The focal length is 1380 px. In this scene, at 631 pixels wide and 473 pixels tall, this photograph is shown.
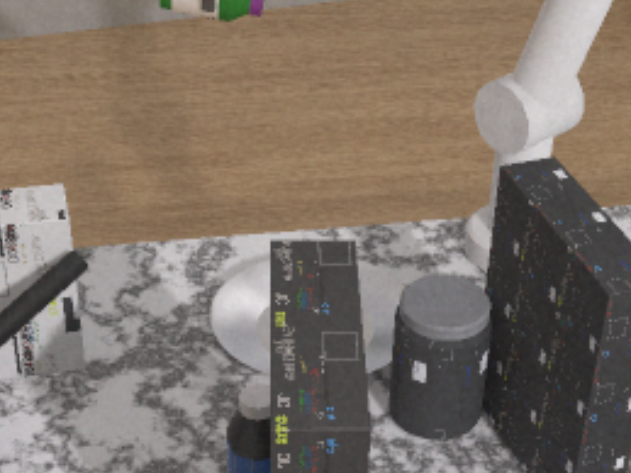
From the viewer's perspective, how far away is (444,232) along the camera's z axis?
150.6 cm

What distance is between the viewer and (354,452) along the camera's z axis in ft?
2.706

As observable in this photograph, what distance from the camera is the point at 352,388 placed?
2.766 feet

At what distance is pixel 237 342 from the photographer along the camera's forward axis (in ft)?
4.337

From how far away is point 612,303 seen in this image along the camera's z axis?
1.007 metres

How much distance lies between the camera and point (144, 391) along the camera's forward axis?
1.285 metres

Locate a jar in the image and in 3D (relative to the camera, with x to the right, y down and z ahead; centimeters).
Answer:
(439,357), at (10.7, 10.4, 117.2)

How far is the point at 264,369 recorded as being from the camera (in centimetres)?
128.0
